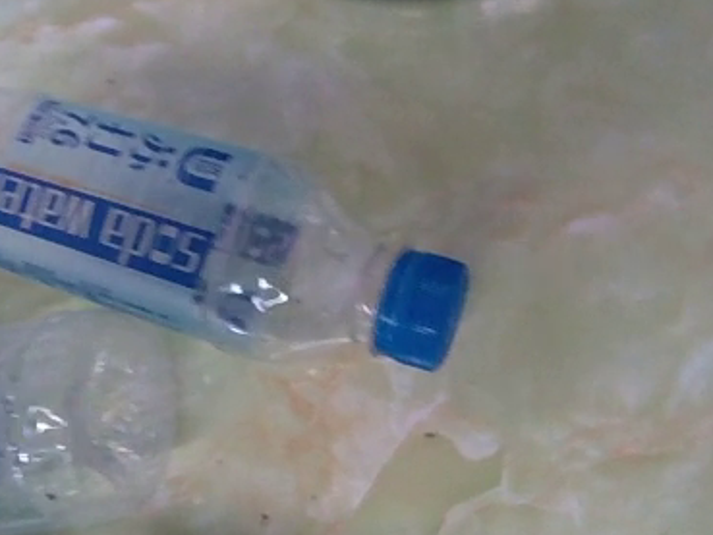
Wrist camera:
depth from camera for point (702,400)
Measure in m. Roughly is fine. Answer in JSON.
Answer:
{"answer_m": 0.22}
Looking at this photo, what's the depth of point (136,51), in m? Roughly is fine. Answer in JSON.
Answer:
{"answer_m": 0.29}
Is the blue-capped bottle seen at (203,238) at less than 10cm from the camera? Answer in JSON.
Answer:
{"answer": false}
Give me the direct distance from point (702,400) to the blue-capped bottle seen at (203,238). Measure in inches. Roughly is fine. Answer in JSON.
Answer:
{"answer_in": 6}
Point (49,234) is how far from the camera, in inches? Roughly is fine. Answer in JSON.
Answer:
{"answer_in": 8}
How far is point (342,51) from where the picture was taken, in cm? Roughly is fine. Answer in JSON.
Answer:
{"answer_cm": 27}
